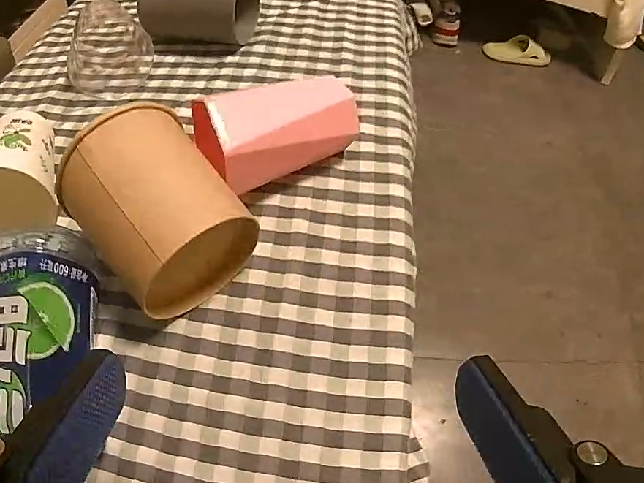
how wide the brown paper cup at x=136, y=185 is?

7.0 centimetres

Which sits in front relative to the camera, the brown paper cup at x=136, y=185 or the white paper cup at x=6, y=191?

The brown paper cup

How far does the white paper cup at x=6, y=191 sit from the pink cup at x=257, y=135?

15.9 centimetres

